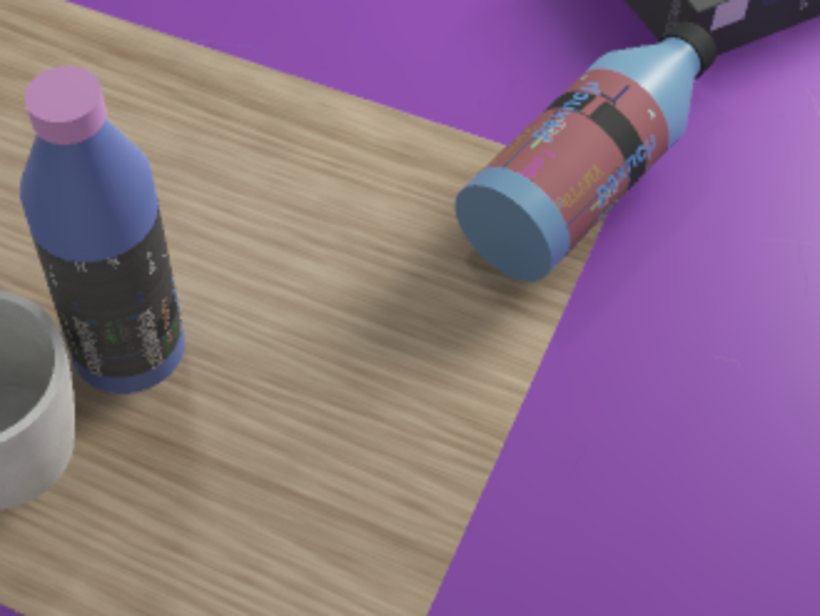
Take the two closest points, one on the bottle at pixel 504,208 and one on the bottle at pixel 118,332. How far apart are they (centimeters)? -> 14.8
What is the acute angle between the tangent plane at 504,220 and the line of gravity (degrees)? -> 0
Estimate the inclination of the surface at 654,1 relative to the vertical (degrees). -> 0
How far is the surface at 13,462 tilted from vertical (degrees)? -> 5
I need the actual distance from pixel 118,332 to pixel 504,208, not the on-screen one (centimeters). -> 19.5
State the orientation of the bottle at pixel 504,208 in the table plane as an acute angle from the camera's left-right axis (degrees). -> 50
